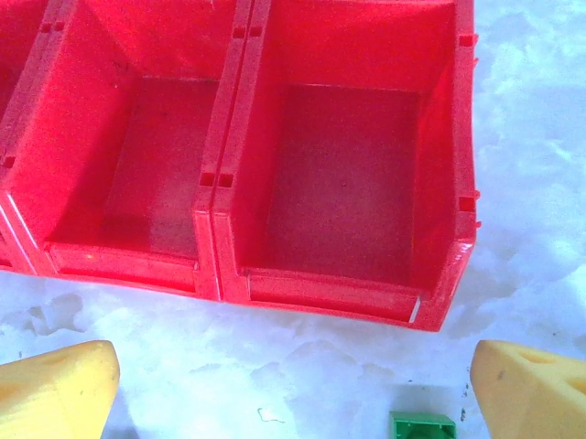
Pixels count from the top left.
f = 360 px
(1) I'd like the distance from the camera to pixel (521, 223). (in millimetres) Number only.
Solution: 233
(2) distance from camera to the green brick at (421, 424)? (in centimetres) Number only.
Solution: 19.1
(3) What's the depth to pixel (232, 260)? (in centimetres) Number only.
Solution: 18.5
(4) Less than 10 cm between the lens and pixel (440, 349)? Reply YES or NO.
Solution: NO.
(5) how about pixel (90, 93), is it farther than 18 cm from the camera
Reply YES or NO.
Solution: YES.
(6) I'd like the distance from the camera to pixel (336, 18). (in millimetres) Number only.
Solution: 211
